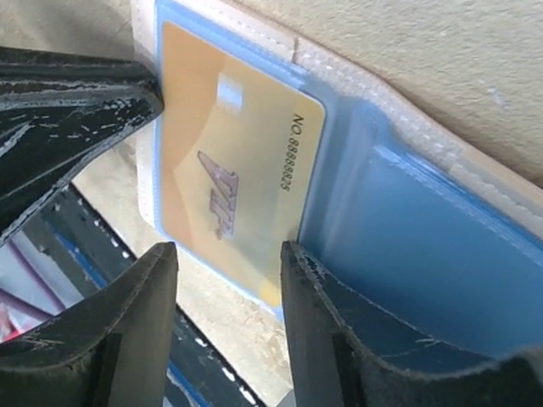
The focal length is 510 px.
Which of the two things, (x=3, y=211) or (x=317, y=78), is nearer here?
(x=317, y=78)

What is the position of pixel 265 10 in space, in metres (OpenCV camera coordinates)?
(-0.001, -0.044, 0.114)

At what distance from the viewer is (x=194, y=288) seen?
0.225 meters

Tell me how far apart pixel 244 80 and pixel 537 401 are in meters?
0.106

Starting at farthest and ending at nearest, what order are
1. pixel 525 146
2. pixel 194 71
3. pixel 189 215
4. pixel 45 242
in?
pixel 45 242
pixel 189 215
pixel 194 71
pixel 525 146

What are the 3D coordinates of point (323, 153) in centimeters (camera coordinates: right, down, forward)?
(1.2, -1.2, 12.4)

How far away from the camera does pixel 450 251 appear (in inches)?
4.48

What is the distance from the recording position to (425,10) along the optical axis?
91 mm

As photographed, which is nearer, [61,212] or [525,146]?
[525,146]

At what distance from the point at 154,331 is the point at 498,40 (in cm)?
8.4

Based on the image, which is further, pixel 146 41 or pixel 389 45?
pixel 146 41

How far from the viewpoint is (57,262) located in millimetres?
343

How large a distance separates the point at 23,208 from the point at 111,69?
5.2cm

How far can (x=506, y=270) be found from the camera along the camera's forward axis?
107 mm

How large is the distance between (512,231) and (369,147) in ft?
0.108

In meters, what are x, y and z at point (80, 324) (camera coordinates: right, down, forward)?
(-0.032, 0.020, 0.083)

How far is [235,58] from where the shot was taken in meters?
0.125

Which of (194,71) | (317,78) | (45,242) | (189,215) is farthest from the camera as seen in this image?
(45,242)

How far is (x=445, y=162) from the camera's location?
4.10 inches

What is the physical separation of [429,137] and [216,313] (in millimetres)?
146

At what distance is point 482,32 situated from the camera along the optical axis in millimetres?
87

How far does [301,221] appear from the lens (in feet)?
0.469

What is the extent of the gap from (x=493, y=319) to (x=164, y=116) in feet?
0.350
